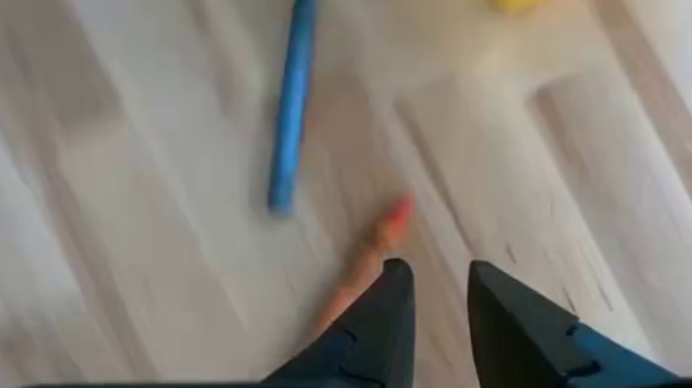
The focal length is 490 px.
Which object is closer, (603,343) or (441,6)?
(603,343)

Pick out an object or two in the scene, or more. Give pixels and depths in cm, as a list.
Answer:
- blue crayon (291, 92): 18.3 cm

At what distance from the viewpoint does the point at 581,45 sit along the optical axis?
186mm

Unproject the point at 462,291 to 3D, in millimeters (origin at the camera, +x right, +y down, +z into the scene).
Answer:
(45, 37, 184)

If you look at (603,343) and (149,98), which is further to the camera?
(149,98)

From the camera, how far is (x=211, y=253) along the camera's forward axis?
18.7 centimetres

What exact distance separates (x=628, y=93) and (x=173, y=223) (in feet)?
0.602

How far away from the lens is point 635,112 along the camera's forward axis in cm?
18.4

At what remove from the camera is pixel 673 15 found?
185 mm

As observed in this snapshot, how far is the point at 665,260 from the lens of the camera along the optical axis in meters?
0.181

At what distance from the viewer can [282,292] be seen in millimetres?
186

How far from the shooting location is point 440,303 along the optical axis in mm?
184

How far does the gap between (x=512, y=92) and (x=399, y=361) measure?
0.146m

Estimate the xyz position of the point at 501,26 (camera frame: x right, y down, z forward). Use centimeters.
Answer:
(6.2, -6.6, 18.7)

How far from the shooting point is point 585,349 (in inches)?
2.46

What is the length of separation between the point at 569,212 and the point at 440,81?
72 mm

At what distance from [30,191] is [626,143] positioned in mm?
227
